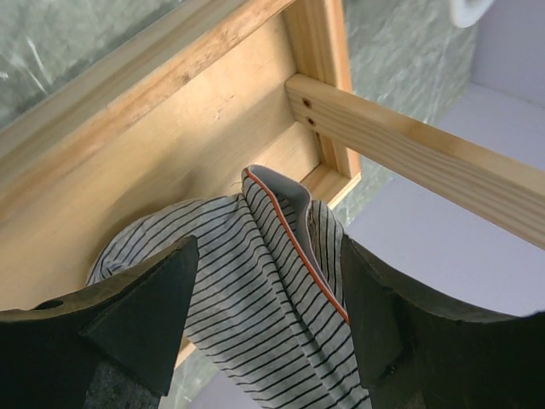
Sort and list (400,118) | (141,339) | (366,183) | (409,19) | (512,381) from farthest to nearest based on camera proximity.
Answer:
(366,183) > (409,19) > (400,118) > (141,339) > (512,381)

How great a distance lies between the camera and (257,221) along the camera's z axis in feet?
0.70

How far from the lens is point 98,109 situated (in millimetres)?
163

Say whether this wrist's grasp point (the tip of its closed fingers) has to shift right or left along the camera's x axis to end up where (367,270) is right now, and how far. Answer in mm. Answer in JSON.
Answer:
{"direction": "right", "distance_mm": 32}

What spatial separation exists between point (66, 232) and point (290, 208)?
0.15 m

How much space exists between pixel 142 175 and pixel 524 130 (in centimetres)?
60.4

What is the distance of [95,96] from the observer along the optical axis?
0.17 m

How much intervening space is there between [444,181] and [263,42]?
0.17 metres

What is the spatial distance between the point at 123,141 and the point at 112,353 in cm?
17.8

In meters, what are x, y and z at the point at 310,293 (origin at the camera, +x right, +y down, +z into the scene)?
(0.017, 0.049, 0.179)

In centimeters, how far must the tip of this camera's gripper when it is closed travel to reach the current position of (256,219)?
6.5

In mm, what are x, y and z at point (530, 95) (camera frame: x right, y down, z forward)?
(429, -182, 562)

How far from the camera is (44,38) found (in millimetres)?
171

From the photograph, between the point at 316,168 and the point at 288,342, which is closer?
the point at 288,342

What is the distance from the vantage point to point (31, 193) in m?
0.16

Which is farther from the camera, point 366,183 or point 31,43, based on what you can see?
point 366,183

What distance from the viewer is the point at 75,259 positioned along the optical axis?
24.1cm

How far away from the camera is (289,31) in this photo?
0.851 ft

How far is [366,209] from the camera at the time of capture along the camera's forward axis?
1.851 ft

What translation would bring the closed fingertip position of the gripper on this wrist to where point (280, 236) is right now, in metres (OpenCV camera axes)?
(0.006, 0.001, 0.048)

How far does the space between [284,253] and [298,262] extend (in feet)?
0.04

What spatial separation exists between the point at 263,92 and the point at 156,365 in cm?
23.2

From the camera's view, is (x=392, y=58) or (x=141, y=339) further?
(x=392, y=58)

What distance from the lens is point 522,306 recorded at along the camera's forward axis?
435 mm

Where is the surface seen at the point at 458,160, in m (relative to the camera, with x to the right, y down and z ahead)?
(0.112, -0.026, 0.207)

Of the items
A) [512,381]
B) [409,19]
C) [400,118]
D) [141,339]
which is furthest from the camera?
[409,19]

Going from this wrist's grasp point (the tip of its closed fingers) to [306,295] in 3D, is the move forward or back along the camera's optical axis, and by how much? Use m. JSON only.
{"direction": "forward", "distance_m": 0.032}
